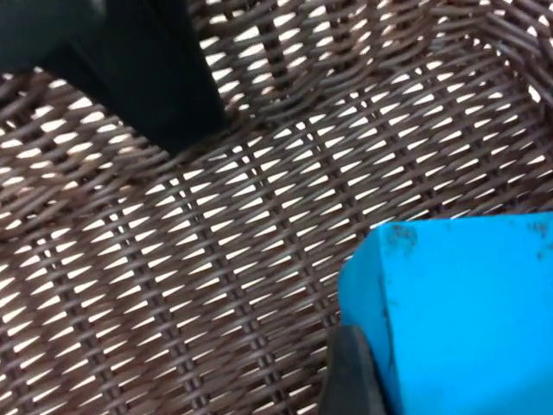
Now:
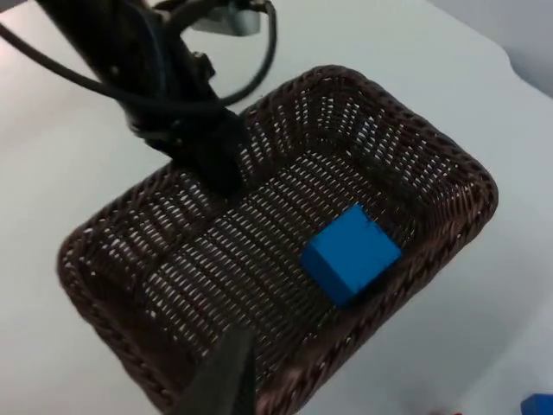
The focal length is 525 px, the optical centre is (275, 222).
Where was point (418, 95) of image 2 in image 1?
out of view
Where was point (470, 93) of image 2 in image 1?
out of view
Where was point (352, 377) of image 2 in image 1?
out of view
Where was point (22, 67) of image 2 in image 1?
out of view
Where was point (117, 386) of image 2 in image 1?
out of view
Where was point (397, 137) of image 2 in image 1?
out of view
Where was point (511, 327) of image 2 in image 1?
out of view
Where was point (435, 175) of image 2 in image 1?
out of view
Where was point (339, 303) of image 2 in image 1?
out of view
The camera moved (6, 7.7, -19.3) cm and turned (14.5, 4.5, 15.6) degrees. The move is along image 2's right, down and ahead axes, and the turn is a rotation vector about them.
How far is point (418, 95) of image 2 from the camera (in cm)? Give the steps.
Match in image 1: out of view, so can't triangulate
Depth by eye ≈ 59.9 cm
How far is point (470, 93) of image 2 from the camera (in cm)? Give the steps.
Match in image 1: out of view, so can't triangulate
Depth by eye ≈ 59.8 cm
